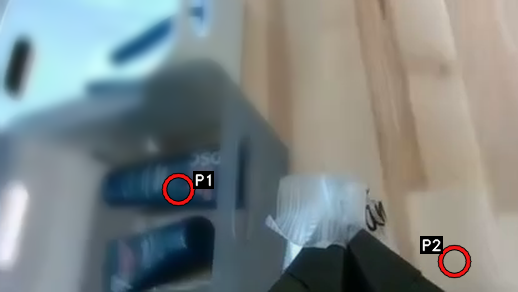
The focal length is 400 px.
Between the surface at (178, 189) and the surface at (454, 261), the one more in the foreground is the surface at (454, 261).
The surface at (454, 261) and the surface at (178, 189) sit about 18cm from each other.
